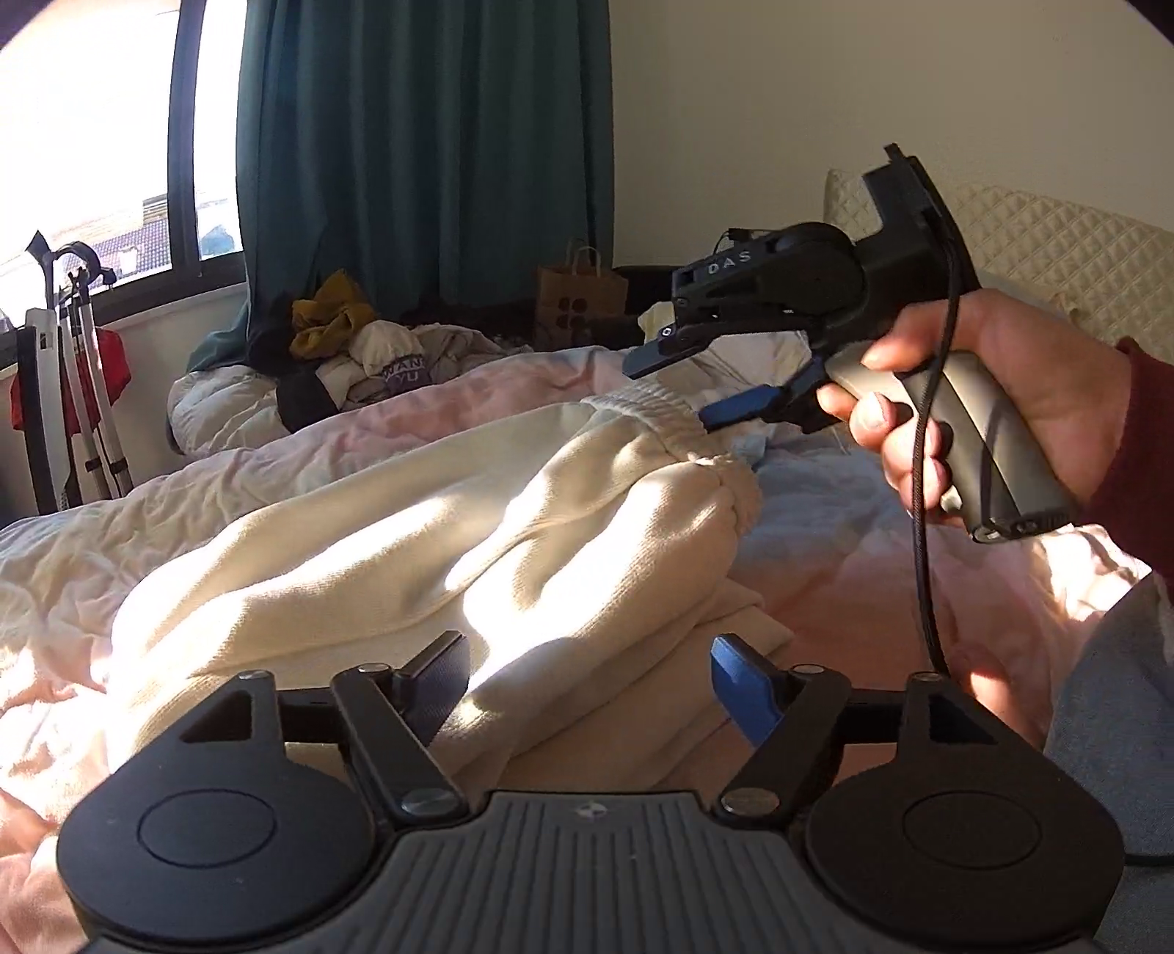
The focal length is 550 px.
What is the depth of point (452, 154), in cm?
144.5
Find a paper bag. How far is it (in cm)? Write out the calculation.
Location: (580, 296)
Edge pixels: (537, 295), (626, 299)
Apparent size = √((626 − 537)² + (299 − 295)²) = 89 px
Actual size ≈ 28.5 cm
Distance = focal length × actual size / apparent size = 550 × 28.5 / 89 = 176.1 cm
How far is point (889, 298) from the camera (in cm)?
20.0
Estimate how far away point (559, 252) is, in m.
1.887
